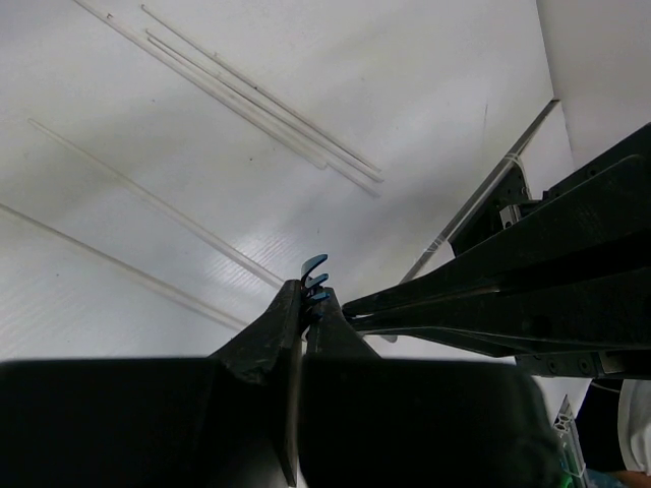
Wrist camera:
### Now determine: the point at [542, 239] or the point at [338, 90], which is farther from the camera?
the point at [338, 90]

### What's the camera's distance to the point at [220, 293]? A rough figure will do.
about 291 millimeters

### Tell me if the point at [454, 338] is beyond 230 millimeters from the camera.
no

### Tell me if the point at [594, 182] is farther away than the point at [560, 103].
no

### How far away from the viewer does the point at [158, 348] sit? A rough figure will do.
about 264 millimeters

